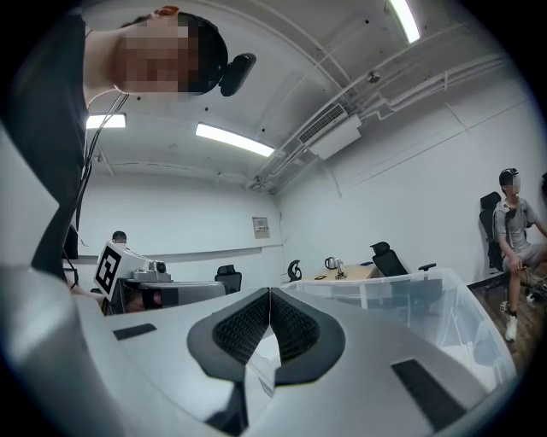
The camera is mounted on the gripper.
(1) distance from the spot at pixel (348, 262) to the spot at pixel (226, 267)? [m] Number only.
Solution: 2.28
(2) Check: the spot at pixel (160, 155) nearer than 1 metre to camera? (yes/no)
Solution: no
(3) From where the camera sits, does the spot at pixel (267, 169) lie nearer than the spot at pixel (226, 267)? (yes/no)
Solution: no
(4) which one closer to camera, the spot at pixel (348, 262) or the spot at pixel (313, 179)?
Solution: spot at pixel (348, 262)
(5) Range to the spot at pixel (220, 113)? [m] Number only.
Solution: 1.65
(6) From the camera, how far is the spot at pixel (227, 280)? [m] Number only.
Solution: 2.12
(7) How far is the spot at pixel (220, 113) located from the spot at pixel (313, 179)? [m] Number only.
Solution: 2.30
